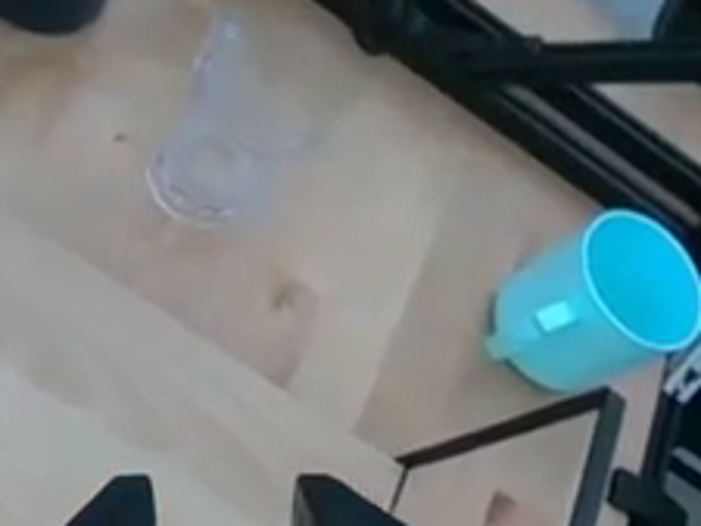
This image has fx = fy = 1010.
The spot at 537,443 has a depth from the camera of sixty-four centimetres.
Along the camera's viewing axis, the spot at 272,66 is sixty-six centimetres out.
The spot at 48,518 lies at a distance from the spot at 577,247 of about thirty-four centimetres.
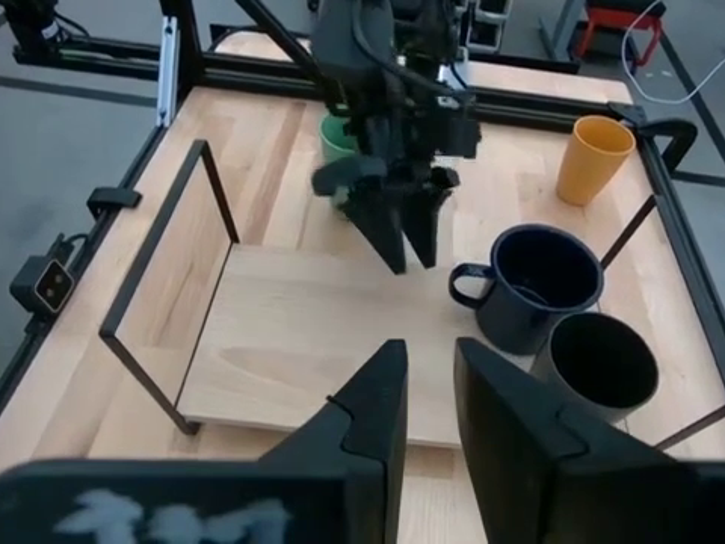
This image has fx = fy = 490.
The spot at 530,396 has a depth from the camera of seven centimetres.
Along the camera's viewing axis, the spot at 523,62 is ninety-one centimetres out.
The spot at 530,396 lies at a distance from the spot at 345,313 of about forty-two centimetres.
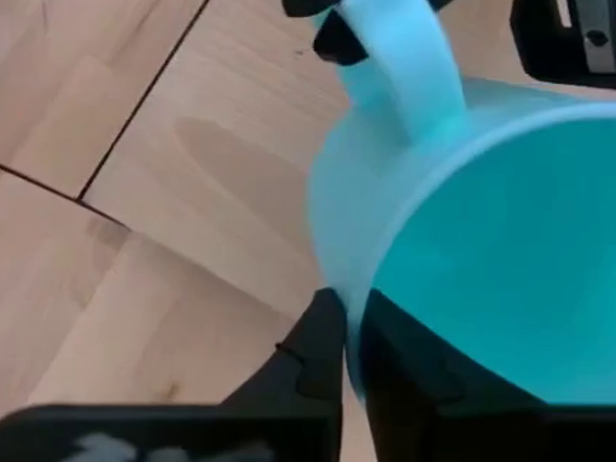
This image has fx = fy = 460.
The spot at 586,319 has a depth from the camera of thirteen centimetres.
Along the camera's viewing axis, the spot at 172,128 is twenty-five centimetres out.
The spot at 521,269 lies at a distance from the spot at 239,103 of about seventeen centimetres.
